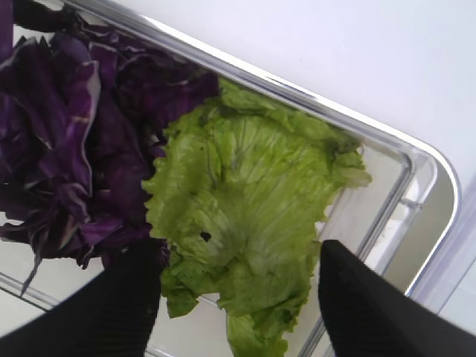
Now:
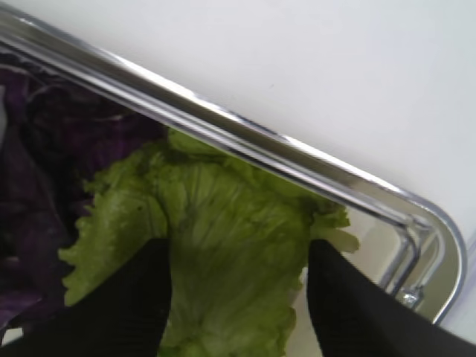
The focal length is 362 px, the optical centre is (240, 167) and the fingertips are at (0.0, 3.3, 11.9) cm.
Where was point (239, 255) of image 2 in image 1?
[277, 187]
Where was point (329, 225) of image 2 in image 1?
[348, 164]
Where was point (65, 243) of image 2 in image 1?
[146, 176]
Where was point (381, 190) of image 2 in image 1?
[390, 133]
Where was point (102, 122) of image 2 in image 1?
[172, 86]
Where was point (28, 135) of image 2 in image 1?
[117, 97]
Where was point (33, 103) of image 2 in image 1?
[123, 71]
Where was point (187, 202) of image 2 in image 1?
[236, 147]
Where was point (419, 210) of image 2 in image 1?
[418, 146]
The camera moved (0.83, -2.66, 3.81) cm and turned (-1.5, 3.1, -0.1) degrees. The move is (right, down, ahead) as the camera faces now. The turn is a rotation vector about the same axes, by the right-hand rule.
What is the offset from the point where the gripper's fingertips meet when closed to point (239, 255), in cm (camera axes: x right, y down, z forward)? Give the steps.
Match in image 1: (277, 187)
Lens distortion: small
Without the rotation = (277, 187) rotated by (1.5, -3.1, 0.1) degrees = (257, 177)
Parallax in y = 177 - 255 = -78 px
Pixels from centre = 177 - 167 = 10 px
Depth = (focal length * move down - pixels from centre * move ahead) / parallax = (362 * (-2.66) - 10 * 3.81) / (-78) = (-962.92 - 38.1) / (-78) = -1001.02 / (-78) = 12.8 cm
Right of the camera = (x - centre x) * depth / focal length = (239 - 240) * 12.8 / 362 = 0.0 cm
Down from the camera = (y - centre y) * depth / focal length = (255 - 167) * 12.8 / 362 = 3.1 cm
From the fingertips = (right, down, depth) - fingertips = (0.0, 3.1, 12.8) - (0.0, 3.3, 11.9) = (0.0, -0.2, 0.9) cm
Would closing now pinch that exact spot? maybe
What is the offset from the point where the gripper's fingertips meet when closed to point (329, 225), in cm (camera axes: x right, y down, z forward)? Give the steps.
Match in image 1: (348, 164)
Lens distortion: small
Without the rotation = (348, 164) rotated by (1.5, -3.1, 0.1) degrees = (327, 155)
Parallax in y = 155 - 225 = -70 px
Pixels from centre = 155 - 167 = -12 px
Depth = (focal length * move down - pixels from centre * move ahead) / parallax = (362 * (-2.66) - (-12) * 3.81) / (-70) = (-962.92 - (-45.72)) / (-70) = -917.2 / (-70) = 13.1 cm
Right of the camera = (x - centre x) * depth / focal length = (329 - 240) * 13.1 / 362 = 3.2 cm
Down from the camera = (y - centre y) * depth / focal length = (225 - 167) * 13.1 / 362 = 2.1 cm
From the fingertips = (right, down, depth) - fingertips = (3.2, 2.1, 13.1) - (0.0, 3.3, 11.9) = (3.2, -1.2, 1.2) cm
Would closing now pinch that exact spot? no
